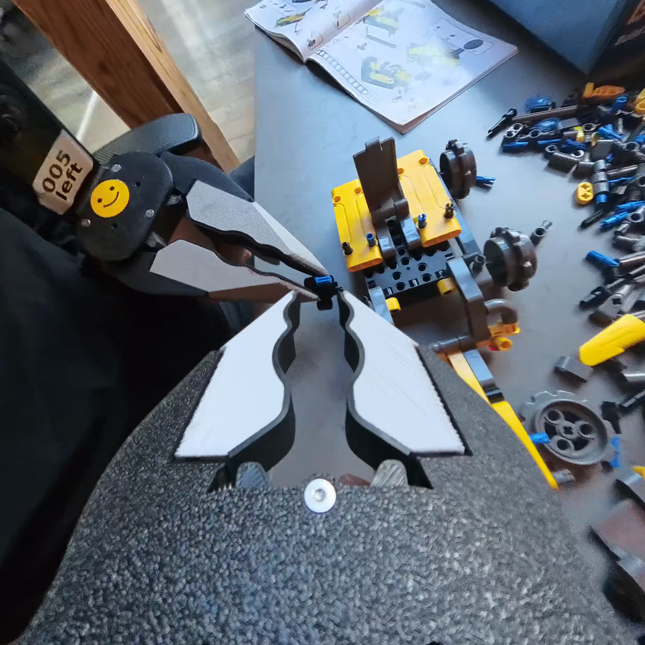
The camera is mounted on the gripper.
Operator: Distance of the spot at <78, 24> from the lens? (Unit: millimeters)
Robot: about 610 millimeters
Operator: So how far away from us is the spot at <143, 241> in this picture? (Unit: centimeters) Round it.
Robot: about 16 centimeters
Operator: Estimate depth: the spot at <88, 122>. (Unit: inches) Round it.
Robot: about 79 inches
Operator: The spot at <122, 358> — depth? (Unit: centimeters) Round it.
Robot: about 21 centimeters
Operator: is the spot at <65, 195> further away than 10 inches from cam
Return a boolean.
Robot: false
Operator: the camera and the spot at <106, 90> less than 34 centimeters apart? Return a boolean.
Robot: false
